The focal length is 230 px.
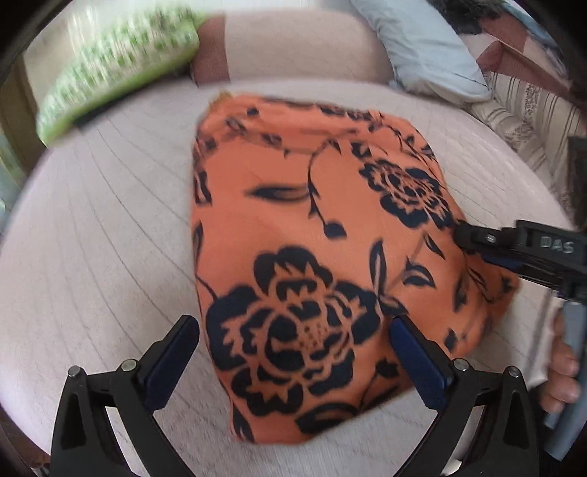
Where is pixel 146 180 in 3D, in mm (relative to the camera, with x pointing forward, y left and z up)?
(211, 169, 82)

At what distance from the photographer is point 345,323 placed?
103 mm

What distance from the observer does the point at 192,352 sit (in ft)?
0.318

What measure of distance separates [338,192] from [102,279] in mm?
207

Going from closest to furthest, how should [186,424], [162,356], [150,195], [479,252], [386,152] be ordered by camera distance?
[162,356]
[186,424]
[479,252]
[386,152]
[150,195]

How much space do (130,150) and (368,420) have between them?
0.422 meters

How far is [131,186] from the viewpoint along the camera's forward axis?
207 mm

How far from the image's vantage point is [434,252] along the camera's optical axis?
0.400 feet

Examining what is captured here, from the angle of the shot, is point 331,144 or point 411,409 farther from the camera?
point 331,144

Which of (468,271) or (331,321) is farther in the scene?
(468,271)

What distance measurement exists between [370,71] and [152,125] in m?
0.527

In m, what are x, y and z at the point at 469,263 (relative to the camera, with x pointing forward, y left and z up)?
(0.125, -0.127, -0.009)

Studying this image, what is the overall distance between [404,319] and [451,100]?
634 mm

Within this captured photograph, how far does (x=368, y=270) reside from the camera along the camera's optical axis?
0.113 metres

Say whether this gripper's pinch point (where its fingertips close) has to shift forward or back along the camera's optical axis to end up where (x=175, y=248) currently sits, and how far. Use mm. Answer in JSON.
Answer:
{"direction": "forward", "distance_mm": 34}

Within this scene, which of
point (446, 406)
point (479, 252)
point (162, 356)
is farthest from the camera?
point (479, 252)

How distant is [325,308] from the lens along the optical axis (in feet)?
0.340

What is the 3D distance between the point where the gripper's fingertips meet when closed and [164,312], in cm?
9.2

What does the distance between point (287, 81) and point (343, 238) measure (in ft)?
1.529

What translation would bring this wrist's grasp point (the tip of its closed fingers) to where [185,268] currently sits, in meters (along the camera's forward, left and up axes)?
(0.026, 0.081, 0.022)

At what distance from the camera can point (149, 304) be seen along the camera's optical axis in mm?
139

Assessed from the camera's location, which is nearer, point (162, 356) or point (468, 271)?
point (162, 356)

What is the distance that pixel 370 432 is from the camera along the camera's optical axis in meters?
0.100

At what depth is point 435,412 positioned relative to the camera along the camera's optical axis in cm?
10.2

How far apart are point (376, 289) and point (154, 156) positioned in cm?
29.8

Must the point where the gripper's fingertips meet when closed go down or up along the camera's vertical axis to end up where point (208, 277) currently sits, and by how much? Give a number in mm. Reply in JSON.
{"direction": "up", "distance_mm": 22}

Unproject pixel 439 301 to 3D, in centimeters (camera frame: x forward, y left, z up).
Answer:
(11.3, -8.9, -3.0)
